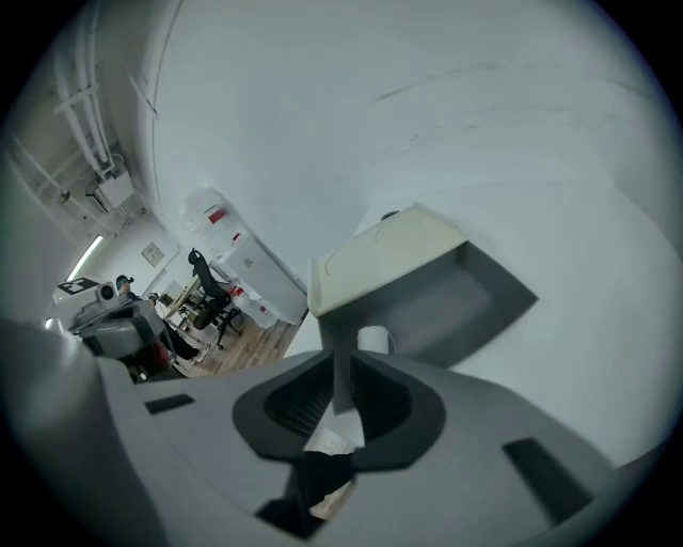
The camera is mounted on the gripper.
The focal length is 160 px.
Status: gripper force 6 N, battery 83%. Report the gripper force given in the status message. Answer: The gripper force is 6 N.
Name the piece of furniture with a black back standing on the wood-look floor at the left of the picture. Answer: It is a black office chair.
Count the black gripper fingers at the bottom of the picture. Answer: Two fingers
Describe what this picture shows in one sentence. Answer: A fisheye view from a gripper with black fingers shows an open box on a white surface, with a room containing a chair and equipment off to the left.
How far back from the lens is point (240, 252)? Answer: 100.7 centimeters
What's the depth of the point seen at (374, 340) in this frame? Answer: 18.5 centimeters
